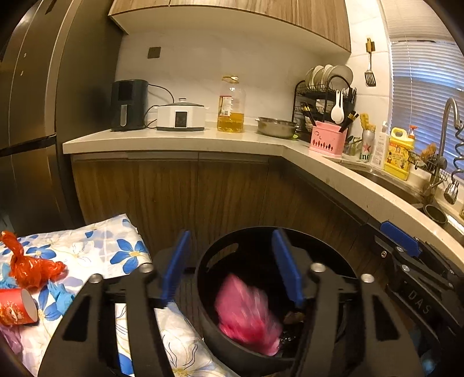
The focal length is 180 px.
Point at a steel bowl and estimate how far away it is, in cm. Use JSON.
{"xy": [268, 126], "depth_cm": 101.2}
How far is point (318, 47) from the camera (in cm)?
83.8
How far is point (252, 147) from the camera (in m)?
0.684
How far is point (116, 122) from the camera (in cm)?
77.5
